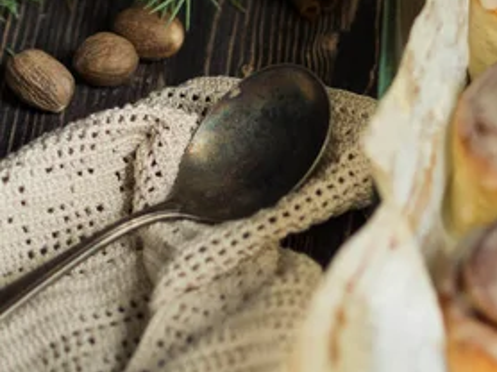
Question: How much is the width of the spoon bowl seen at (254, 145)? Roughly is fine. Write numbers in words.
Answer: Thirty-seven millimetres

